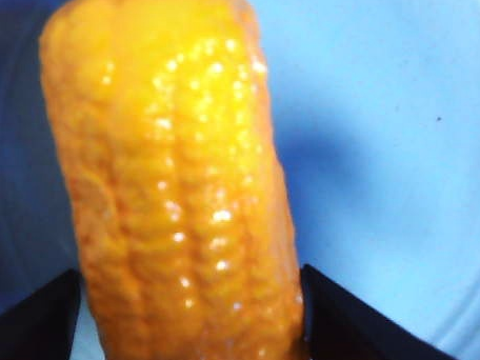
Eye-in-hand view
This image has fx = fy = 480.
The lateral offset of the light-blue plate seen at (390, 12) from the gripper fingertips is 5 cm to the right.
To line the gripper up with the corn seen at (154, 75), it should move 1 cm to the left and 6 cm up.
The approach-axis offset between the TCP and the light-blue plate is 3 cm.
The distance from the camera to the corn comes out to 8 cm.
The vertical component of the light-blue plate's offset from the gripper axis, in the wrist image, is 6 cm up.
